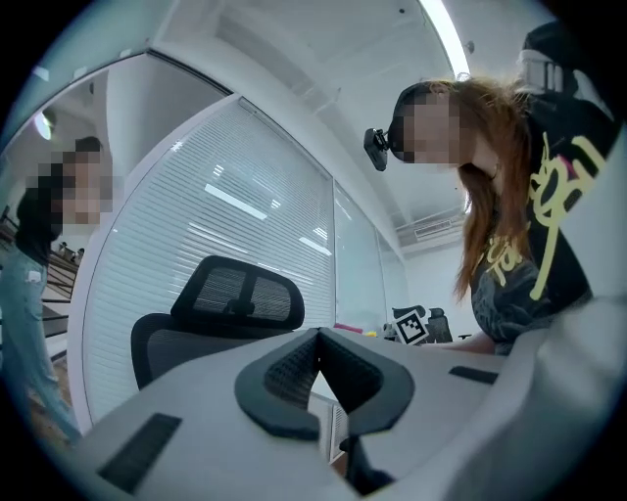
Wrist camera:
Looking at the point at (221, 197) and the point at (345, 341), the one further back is the point at (221, 197).
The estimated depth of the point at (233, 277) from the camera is 13.1 inches.
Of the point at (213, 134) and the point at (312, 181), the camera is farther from the point at (312, 181).
